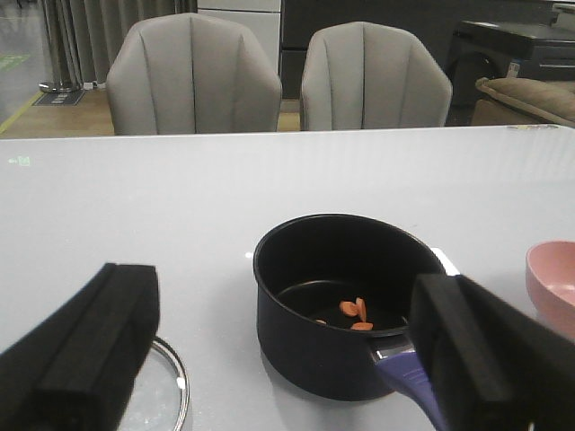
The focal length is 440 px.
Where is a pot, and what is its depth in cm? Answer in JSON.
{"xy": [320, 260], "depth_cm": 47.6}
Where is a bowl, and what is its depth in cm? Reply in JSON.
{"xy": [550, 274], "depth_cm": 48.3}
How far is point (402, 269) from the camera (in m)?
0.435
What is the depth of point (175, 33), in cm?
126.6
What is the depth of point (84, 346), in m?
0.077
